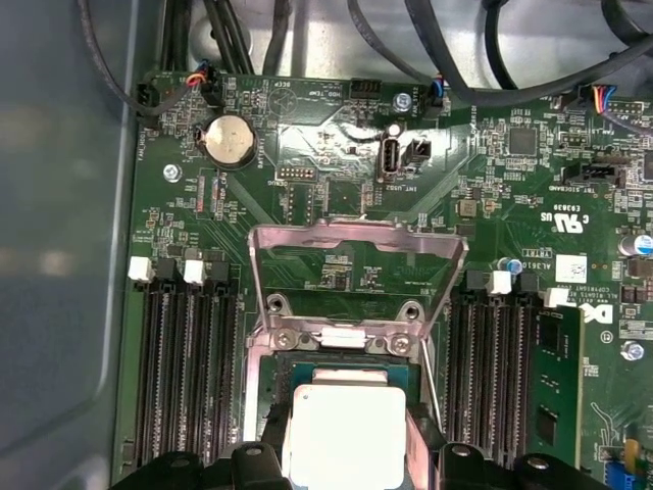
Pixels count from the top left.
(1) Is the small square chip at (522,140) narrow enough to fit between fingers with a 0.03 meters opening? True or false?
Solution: true
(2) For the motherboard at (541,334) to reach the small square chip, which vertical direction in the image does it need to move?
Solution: up
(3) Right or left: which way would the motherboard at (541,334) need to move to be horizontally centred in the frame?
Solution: left
